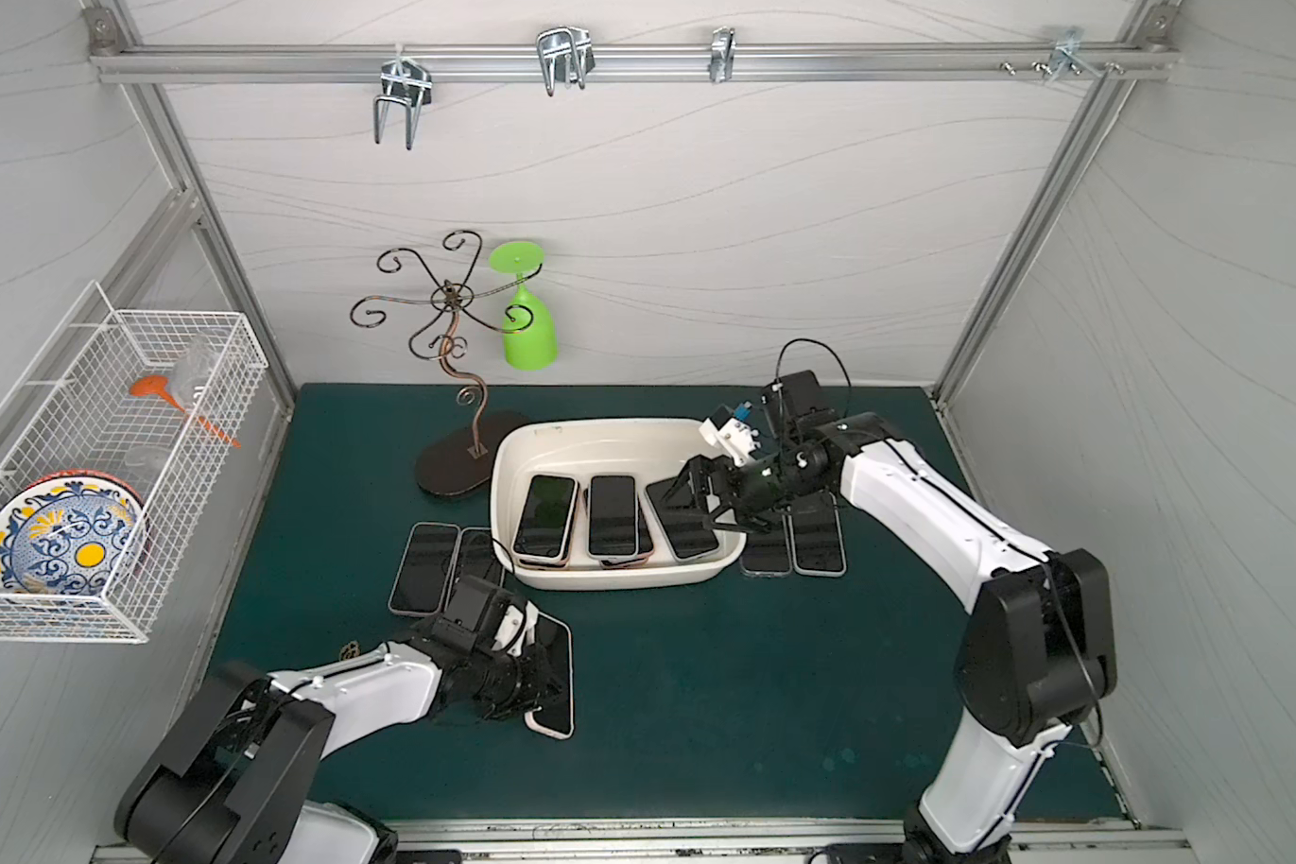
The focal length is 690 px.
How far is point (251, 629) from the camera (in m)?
1.00
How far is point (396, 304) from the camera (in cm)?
91.8
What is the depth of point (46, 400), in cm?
67.7
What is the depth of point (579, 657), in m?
0.92
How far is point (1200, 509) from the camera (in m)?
0.76
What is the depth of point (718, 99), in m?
0.89
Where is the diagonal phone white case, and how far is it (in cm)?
(817, 548), 100.8 cm
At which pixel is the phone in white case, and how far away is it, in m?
(757, 558), 1.012 m
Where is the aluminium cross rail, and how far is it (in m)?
(113, 62), 0.788 m
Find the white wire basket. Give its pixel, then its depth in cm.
(66, 510), 63.1 cm
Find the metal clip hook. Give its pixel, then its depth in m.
(566, 53), 0.785 m
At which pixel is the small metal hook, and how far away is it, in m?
(721, 57), 0.804 m
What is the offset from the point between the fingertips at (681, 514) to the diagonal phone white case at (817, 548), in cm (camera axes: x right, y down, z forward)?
21.6, 6.1, 13.6
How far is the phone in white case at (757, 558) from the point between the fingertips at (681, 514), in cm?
20.6
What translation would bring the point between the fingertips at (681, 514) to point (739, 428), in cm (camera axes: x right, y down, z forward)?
6.7, -10.7, -3.4
